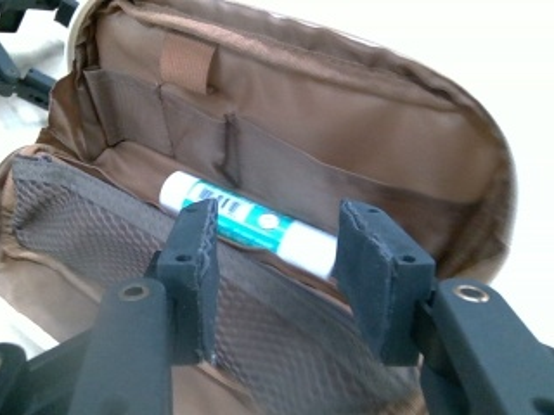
Q: Next, the distance between the spot at (447, 38) and the tube at pixel (246, 222).
A: I'd say 25.3 centimetres.
Q: Next, the distance between the spot at (116, 151) and the spot at (97, 82).
A: I'd say 4.2 centimetres.
Q: Next, the distance between the spot at (392, 308) and the spot at (182, 310).
A: I'd say 4.2 centimetres.
Q: Next, the distance between the spot at (296, 230) and the spot at (310, 241).
A: I'd say 0.8 centimetres.
Q: the camera and the spot at (296, 230) more than 9 centimetres apart? (Y/N)
A: Y
Q: Estimate the camera's range to the tube at pixel (246, 222).
A: The camera is 18.5 centimetres from the tube at pixel (246, 222).
Q: What's the range from the camera to the spot at (97, 82)?
A: Roughly 19.8 centimetres from the viewpoint.
